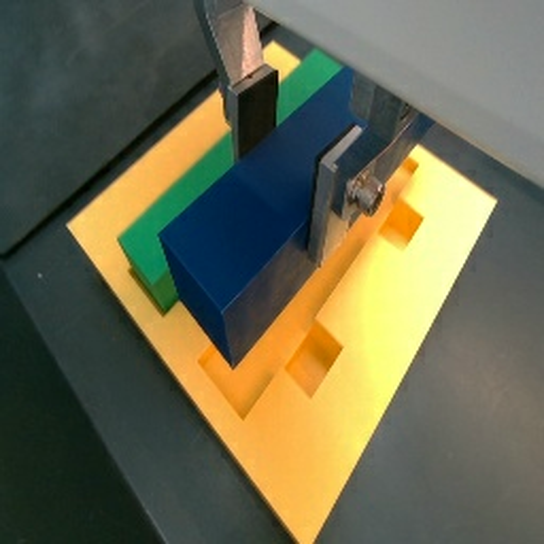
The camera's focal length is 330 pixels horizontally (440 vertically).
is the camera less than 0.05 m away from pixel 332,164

nope

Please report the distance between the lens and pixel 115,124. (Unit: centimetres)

33.4 cm

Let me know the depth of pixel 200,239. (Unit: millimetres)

122 mm

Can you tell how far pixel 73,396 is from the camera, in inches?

9.8 in

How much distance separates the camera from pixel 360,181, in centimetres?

10.4 cm

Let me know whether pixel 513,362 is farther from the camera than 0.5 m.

nope

